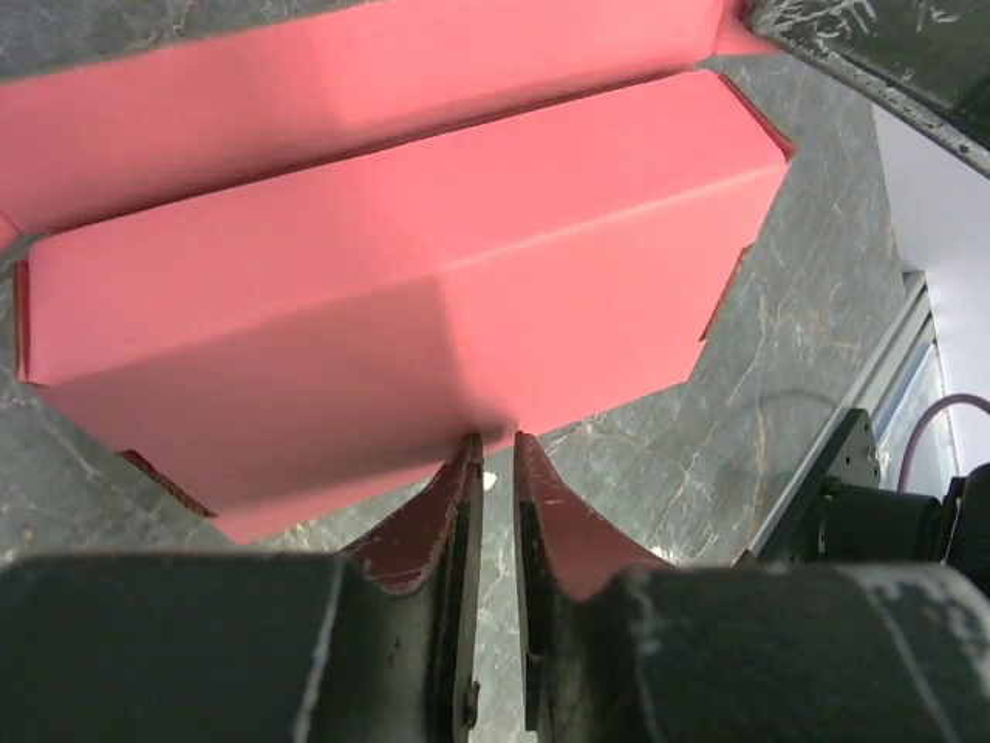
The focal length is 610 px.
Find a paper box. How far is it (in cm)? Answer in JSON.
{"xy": [294, 339], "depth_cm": 9.2}
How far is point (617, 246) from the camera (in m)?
0.10
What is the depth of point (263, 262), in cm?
9.0
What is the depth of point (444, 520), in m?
0.09
